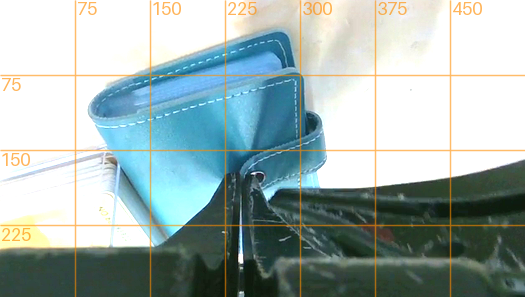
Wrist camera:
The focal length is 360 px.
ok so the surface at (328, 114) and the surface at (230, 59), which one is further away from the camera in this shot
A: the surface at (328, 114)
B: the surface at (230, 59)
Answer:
A
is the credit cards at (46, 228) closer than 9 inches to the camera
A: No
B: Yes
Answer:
B
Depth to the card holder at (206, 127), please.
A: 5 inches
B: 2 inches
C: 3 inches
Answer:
A
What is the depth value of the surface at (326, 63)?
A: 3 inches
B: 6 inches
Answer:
B
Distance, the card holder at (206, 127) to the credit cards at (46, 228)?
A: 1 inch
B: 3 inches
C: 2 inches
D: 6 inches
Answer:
B
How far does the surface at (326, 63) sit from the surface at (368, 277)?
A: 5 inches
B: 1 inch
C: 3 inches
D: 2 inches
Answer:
A
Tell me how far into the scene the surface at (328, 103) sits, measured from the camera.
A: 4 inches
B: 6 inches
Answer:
B
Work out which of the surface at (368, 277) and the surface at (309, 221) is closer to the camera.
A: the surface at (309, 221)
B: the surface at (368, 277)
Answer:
B
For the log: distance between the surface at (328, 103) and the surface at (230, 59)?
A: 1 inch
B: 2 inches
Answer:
B
